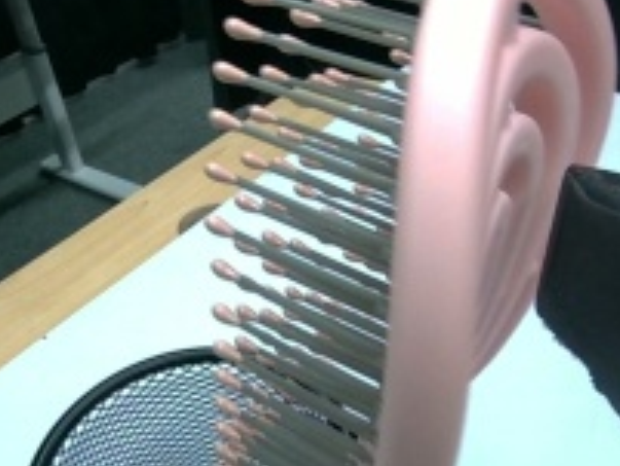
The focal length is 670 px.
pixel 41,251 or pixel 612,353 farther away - pixel 41,251
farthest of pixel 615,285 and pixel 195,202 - pixel 195,202
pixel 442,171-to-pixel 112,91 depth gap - 2.226 metres
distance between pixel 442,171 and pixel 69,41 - 2.325 metres
